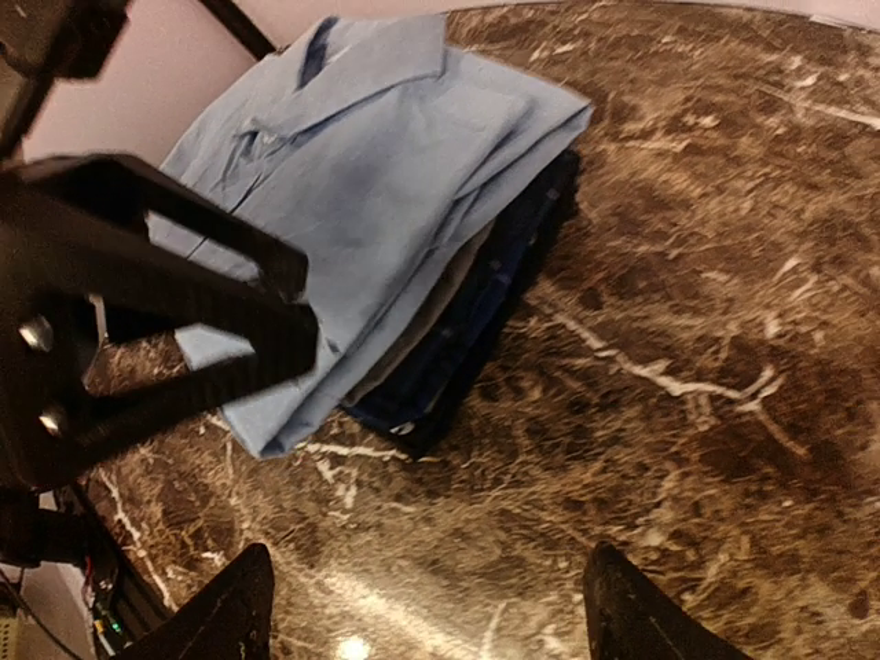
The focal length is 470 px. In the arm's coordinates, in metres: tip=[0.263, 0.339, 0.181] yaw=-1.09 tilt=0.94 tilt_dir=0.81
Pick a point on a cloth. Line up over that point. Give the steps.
Cloth: pixel (410, 391)
Going straight down, the gripper lands at: (558, 540)
Gap right in the picture ≈ -0.063 m
Gap up in the picture ≈ 0.081 m
Picture right, in the arm's axes = (cos(yaw), sin(yaw)) = (cos(-1.09), sin(-1.09)) = (0.462, -0.887)
Picture up, in the arm's axes = (-sin(yaw), cos(yaw)) = (0.887, 0.462)
Move = gap right · picture right + gap up · picture up = -0.063 · (0.462, -0.887) + 0.081 · (0.887, 0.462) = (0.043, 0.093) m
Target = tip + move = (0.263, 0.339) + (0.043, 0.093) = (0.306, 0.432) m
Distance to move = √(0.043² + 0.093²) = 0.102 m
Lined up before moving (within 0.02 m)? 0.102 ≥ 0.02, so no
